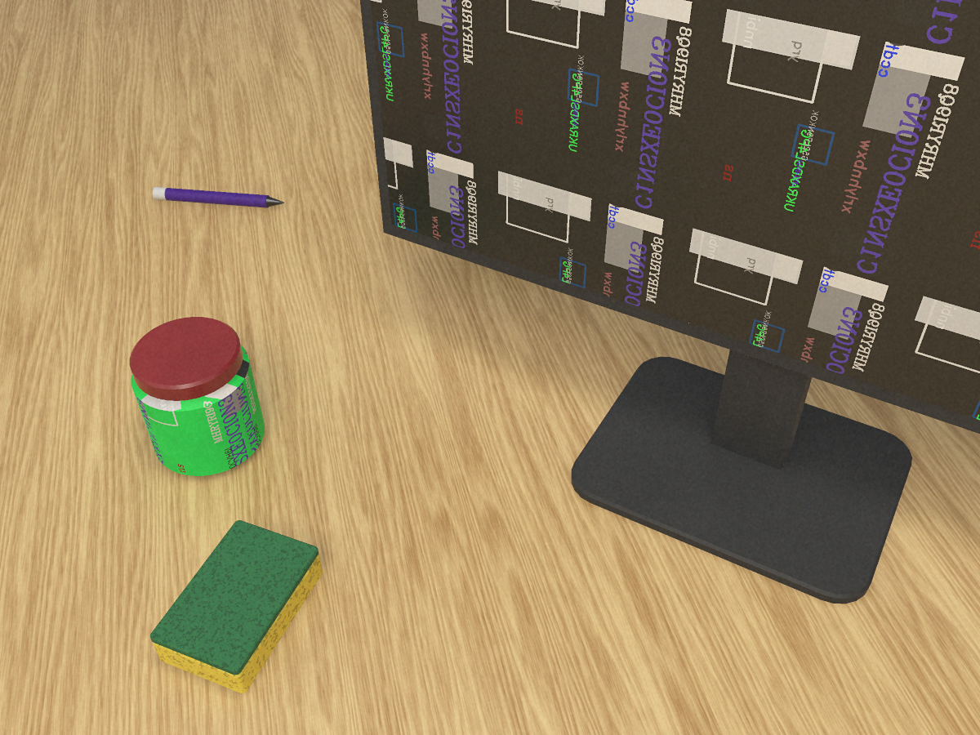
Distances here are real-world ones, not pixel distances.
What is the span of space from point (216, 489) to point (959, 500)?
0.55 meters

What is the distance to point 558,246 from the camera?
69.2 centimetres

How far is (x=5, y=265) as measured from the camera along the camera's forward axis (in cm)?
94.0

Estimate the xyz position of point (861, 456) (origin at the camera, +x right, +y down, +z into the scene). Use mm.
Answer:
(277, 67, 737)

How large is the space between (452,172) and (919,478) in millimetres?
412

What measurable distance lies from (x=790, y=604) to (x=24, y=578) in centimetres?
52.0

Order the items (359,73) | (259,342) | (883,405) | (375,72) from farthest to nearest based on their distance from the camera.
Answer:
1. (359,73)
2. (259,342)
3. (883,405)
4. (375,72)

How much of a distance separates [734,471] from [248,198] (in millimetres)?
563

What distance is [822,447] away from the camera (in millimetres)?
744

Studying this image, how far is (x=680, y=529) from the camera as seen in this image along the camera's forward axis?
689 mm

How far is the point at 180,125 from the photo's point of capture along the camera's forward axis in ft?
3.72

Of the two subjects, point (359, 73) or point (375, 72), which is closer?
point (375, 72)

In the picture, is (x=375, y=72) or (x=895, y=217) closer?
(x=895, y=217)

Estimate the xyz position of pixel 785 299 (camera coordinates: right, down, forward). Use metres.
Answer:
(0.186, -0.043, 0.623)

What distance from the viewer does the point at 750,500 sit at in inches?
27.86

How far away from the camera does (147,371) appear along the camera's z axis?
68.9cm

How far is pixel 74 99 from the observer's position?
118.2 cm
